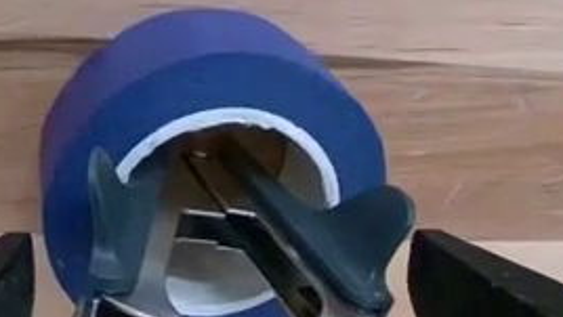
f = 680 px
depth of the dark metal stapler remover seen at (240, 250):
114 millimeters
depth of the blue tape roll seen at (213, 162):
116 millimeters
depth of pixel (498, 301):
88 millimeters
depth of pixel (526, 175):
169 millimeters
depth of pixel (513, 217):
175 millimeters
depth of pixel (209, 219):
112 millimeters
